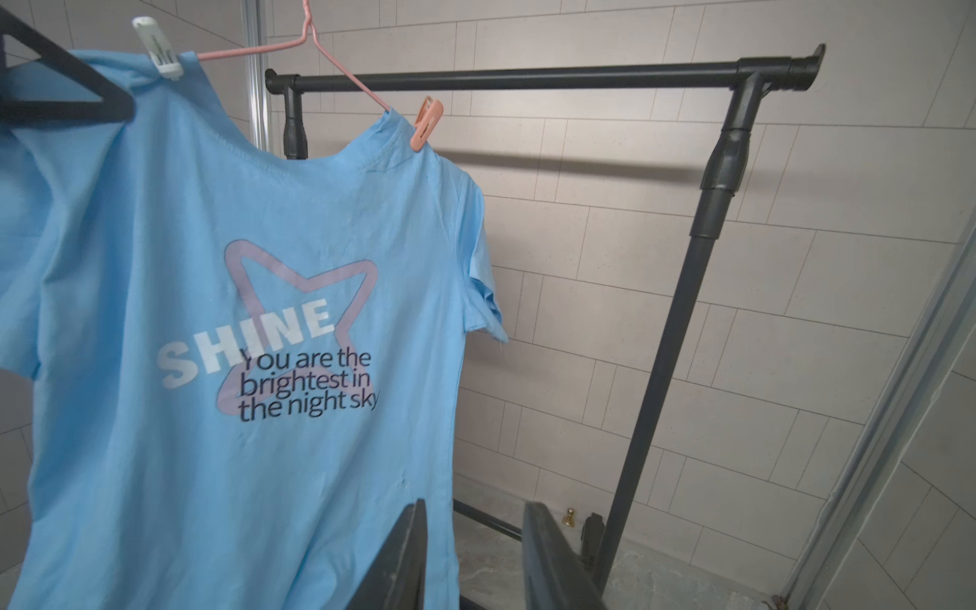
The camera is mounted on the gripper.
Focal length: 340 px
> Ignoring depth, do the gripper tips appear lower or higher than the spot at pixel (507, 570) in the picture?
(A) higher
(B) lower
(A) higher
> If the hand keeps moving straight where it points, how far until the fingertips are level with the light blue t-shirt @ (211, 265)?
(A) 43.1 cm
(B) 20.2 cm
(B) 20.2 cm
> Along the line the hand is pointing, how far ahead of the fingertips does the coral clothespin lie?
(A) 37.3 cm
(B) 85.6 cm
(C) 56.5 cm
(A) 37.3 cm
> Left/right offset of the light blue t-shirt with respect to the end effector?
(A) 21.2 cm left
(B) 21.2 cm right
(A) 21.2 cm left
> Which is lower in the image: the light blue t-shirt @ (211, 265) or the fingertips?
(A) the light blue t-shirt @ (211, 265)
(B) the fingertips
(B) the fingertips
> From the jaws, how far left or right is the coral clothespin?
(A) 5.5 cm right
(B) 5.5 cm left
(B) 5.5 cm left
